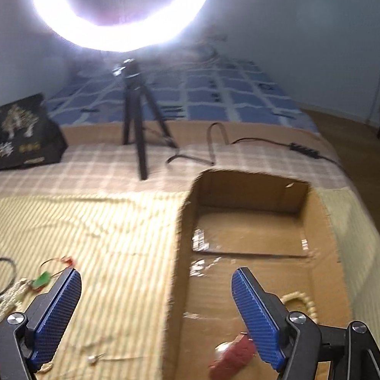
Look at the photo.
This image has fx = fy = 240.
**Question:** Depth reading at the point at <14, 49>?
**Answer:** roughly 57.1 cm

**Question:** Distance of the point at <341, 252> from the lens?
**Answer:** roughly 28.1 cm

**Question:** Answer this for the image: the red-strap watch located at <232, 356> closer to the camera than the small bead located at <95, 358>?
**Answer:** yes

